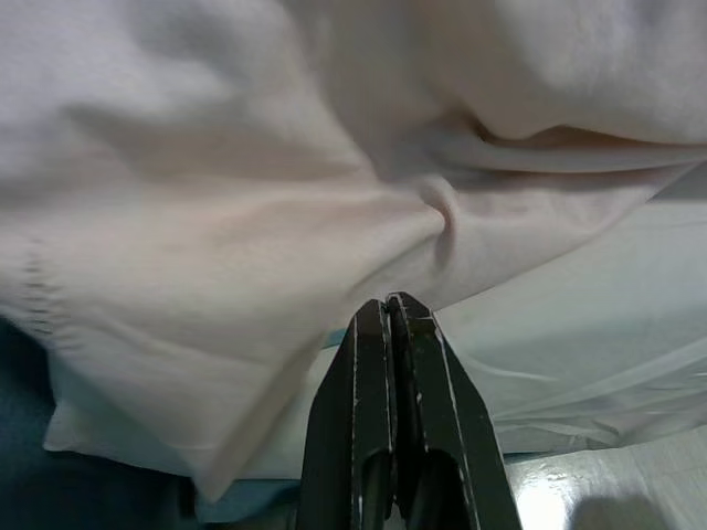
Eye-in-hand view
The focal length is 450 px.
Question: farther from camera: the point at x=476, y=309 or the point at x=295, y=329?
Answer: The point at x=476, y=309

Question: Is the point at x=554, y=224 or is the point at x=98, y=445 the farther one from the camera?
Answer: The point at x=554, y=224

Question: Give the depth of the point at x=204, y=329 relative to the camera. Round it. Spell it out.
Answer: Nine centimetres

